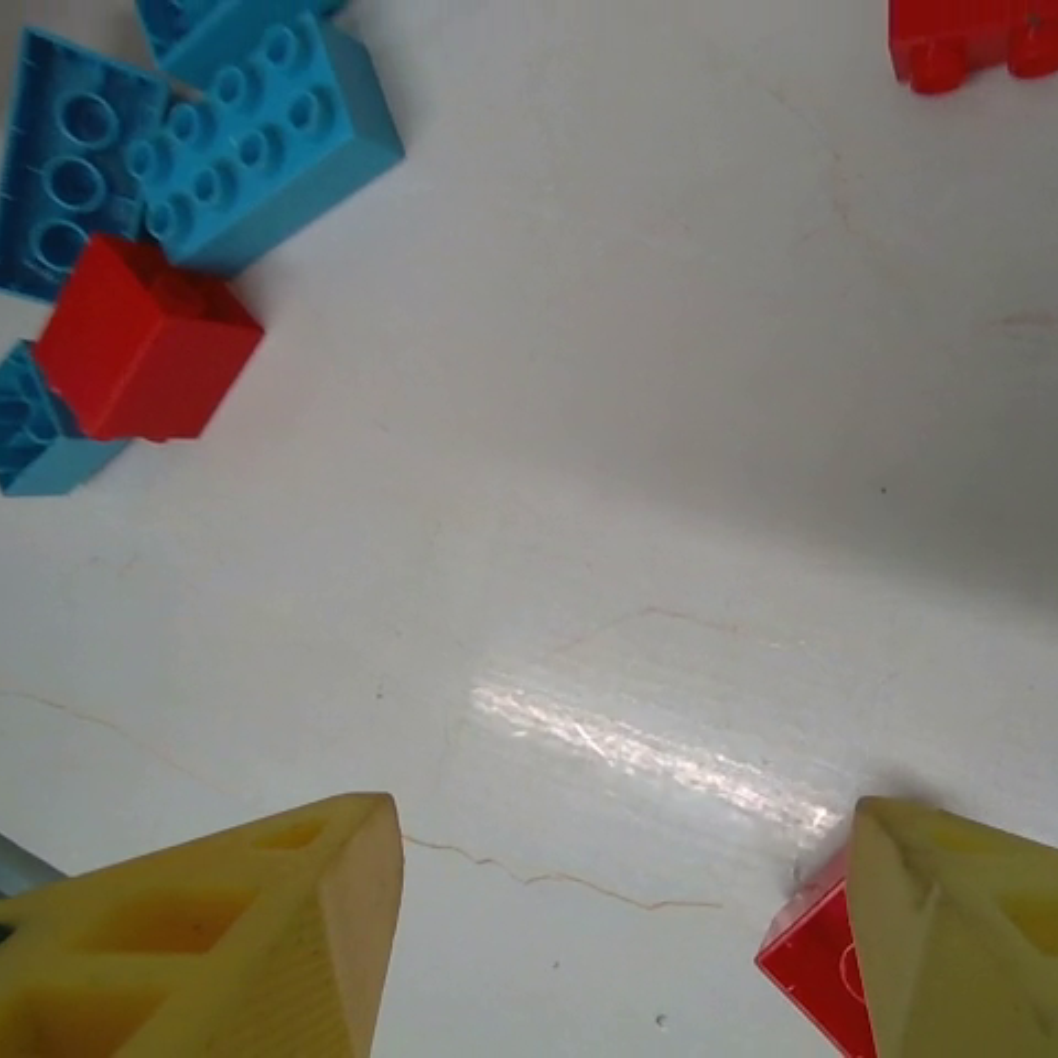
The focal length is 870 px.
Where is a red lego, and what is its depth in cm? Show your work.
Location: (144, 347)
Opposite edges: (99, 439), (183, 271)
Size in the image = √((183 − 99)² + (439 − 271)²) = 188 px
True size ≈ 4.7 cm
Depth = focal length × true size / size in the image = 870 × 4.7 / 188 = 21.8 cm
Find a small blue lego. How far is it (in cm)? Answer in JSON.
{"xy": [36, 450], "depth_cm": 24.5}
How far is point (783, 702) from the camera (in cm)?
17.8
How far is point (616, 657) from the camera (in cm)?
19.3
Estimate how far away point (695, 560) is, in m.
0.18
